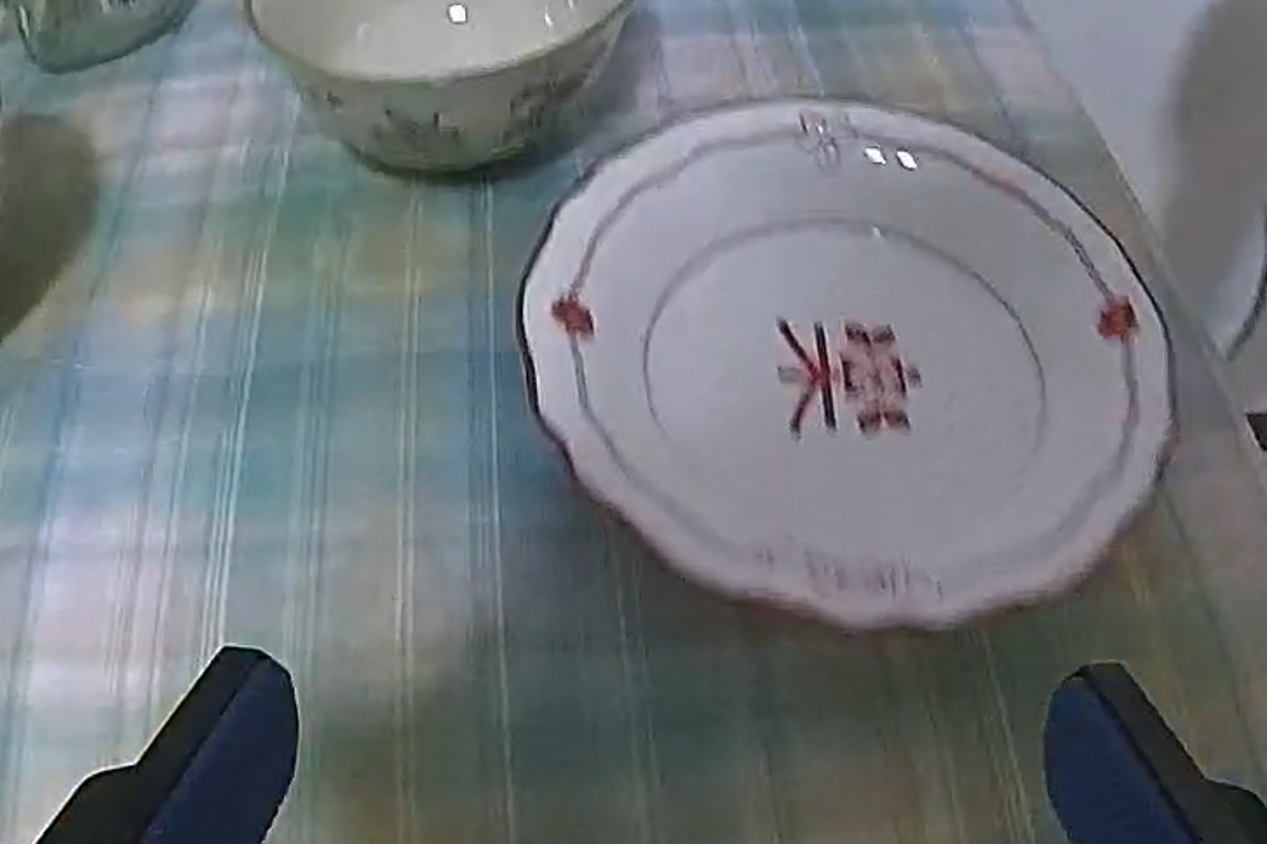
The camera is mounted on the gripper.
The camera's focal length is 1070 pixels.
- What does the plate @ [835, 353] measure across, in m?
- My estimate is 0.172 m.
- Depth check: which is nearer the camera, the smaller bowl @ [440, 14] or the plate @ [835, 353]?
- The plate is in front.
